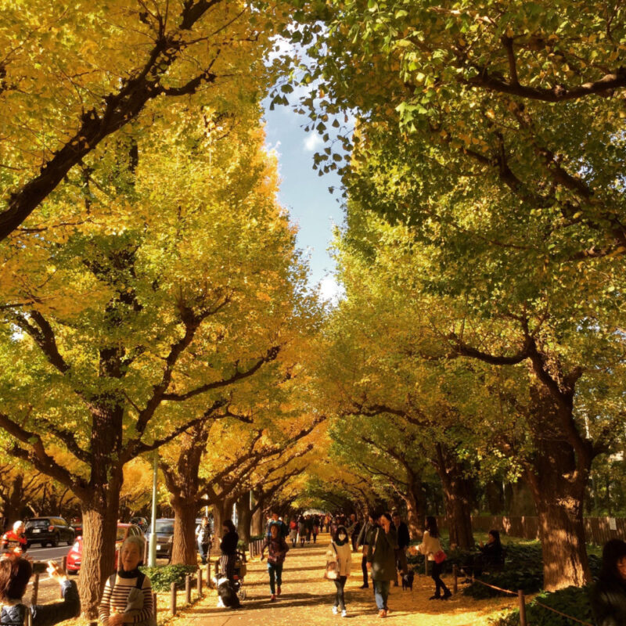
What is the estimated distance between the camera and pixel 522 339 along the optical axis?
1169 cm

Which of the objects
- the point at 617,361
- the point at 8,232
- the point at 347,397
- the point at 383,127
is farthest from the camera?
the point at 347,397

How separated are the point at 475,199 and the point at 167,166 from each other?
588cm

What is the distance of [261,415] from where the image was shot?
16.7 metres

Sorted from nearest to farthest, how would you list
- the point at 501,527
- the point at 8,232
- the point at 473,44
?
the point at 8,232 < the point at 473,44 < the point at 501,527

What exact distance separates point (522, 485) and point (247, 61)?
111 feet

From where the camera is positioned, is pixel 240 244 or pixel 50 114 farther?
pixel 240 244

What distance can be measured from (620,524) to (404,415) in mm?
14716

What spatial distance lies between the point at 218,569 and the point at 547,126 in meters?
14.5

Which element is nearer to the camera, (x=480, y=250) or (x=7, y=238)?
(x=7, y=238)

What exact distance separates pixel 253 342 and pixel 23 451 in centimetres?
509

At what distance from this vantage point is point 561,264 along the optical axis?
7.45m

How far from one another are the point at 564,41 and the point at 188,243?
7.42 meters

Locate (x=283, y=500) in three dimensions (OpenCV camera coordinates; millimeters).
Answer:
(-3091, 19741, 67250)

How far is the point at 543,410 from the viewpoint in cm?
1229

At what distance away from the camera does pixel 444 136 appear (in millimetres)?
7035

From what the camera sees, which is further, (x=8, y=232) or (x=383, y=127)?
(x=383, y=127)

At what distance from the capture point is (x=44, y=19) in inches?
215

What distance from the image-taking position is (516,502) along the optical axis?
1425 inches

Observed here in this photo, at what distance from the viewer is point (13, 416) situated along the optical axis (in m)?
11.3

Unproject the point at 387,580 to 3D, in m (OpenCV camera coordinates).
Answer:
(1.36, 4.87, 11.64)

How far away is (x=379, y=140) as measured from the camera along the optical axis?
779 cm

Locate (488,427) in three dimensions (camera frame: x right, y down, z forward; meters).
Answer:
(3.71, 2.42, 13.48)
